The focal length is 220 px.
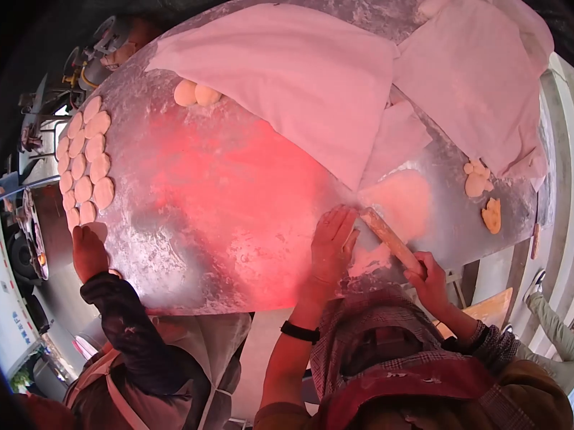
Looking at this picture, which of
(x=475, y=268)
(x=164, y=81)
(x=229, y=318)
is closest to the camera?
(x=164, y=81)

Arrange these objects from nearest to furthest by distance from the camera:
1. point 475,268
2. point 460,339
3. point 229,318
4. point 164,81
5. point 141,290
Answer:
point 460,339, point 164,81, point 141,290, point 229,318, point 475,268

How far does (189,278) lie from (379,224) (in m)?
0.47

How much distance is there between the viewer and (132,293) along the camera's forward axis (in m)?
0.37

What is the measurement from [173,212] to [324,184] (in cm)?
36.2

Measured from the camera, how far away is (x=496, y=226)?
34.7 centimetres

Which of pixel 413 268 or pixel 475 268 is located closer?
pixel 413 268

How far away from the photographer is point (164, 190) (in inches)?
18.90

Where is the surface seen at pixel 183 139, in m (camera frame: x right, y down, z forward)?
(-0.240, -0.175, 0.446)

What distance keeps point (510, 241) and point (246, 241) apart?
0.70 m

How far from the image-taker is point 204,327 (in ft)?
2.20

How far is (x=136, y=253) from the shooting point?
1.753 feet

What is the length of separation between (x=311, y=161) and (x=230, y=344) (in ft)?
2.24

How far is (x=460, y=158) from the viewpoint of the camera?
0.36 meters

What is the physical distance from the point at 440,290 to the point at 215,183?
49.8 cm

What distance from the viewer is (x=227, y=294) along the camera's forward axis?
0.50 metres

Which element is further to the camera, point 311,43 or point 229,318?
point 229,318

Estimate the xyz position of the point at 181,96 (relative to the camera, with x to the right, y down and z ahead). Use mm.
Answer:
(-242, -267, 400)

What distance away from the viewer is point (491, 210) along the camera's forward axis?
350 millimetres

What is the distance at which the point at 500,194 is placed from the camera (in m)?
0.35

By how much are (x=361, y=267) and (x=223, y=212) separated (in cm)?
32.0

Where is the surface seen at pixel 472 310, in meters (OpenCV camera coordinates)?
(0.847, 0.435, 0.670)

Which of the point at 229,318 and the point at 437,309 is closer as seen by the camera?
the point at 437,309
